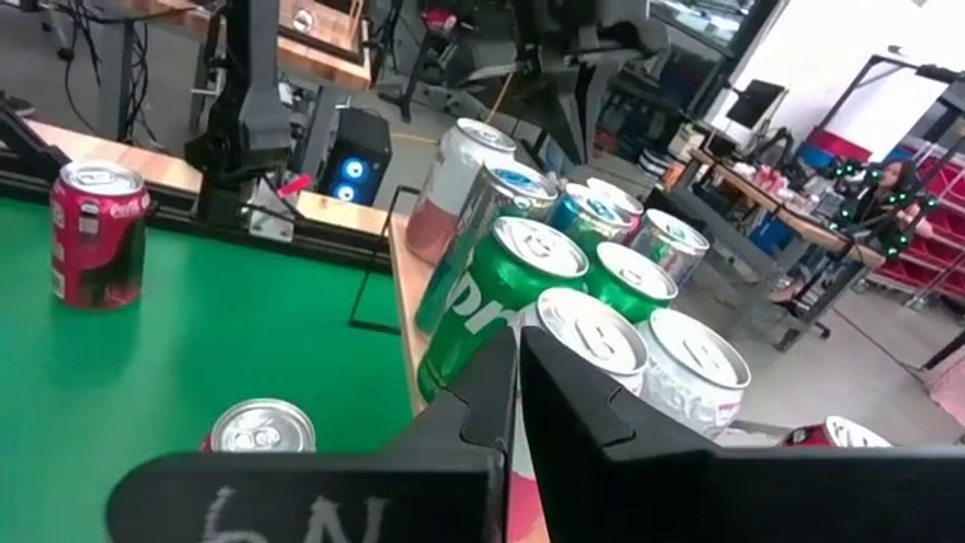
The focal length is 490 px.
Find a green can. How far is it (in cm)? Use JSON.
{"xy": [628, 281], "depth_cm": 27.6}
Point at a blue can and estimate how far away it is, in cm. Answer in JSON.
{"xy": [588, 217], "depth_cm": 31.5}
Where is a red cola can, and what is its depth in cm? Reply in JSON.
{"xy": [98, 195], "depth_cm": 37.8}
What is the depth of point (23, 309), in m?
0.406
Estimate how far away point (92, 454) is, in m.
0.339
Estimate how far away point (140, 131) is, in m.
1.547
